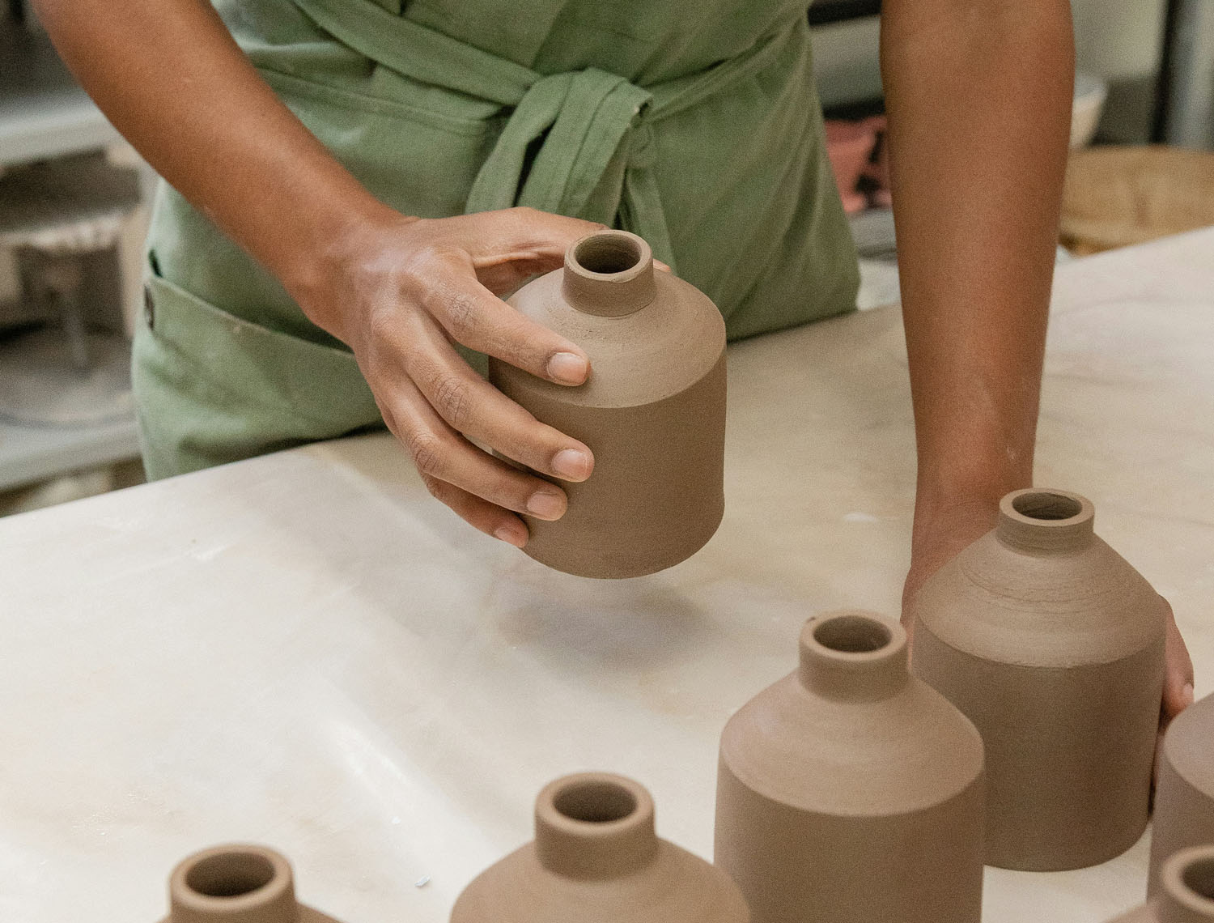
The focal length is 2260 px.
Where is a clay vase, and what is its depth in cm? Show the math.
Location: (1050, 679)
Edge pixels: (1017, 493), (1080, 865)
Size in the image = sqrt((1080 - 1017)**2 + (865 - 493)**2) = 377 px
Physical size ~ 12.7 cm
Depth = focal length * physical size / size in the image = 2260 * 12.7 / 377 = 76.1 cm
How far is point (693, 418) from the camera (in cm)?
83.4
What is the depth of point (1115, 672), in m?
0.756
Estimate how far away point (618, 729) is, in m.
0.858
